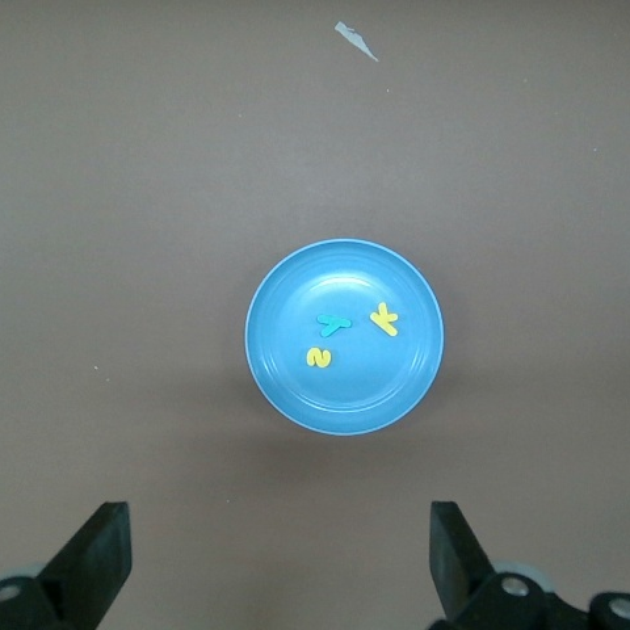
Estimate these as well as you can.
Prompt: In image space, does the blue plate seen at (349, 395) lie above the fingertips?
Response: yes

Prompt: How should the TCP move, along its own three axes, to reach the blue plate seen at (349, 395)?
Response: 0.047 m right, 0.047 m down, 0.361 m forward

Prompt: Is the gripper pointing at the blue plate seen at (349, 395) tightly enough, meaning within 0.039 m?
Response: no

